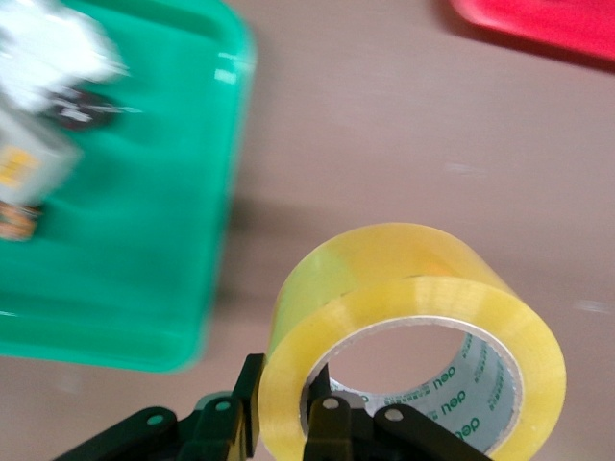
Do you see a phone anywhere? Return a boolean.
false

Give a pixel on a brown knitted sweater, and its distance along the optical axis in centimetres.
I don't see a brown knitted sweater.

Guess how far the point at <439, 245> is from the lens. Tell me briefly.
I'd say 13.4cm.

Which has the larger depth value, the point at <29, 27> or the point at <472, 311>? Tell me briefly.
The point at <29, 27> lies farther out.

